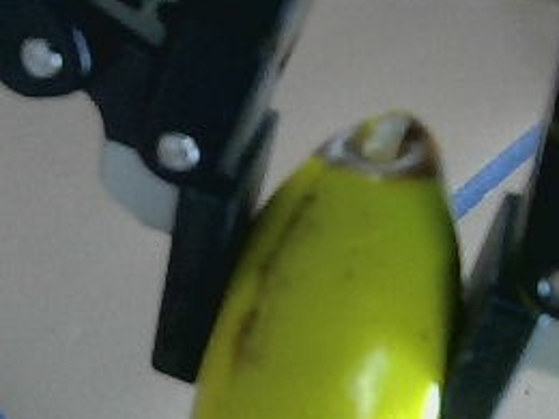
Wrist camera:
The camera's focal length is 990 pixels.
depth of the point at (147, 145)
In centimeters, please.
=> The camera is 11.3 cm from the point at (147, 145).
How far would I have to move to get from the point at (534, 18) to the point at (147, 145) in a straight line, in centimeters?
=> It's about 43.9 cm.
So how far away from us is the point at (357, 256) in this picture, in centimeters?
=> The depth is 12.2 cm.
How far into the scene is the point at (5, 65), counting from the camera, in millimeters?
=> It's 114 mm away.
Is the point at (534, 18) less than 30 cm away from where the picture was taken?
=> nope
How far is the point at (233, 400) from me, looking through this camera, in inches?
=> It's roughly 4.7 in from the lens.
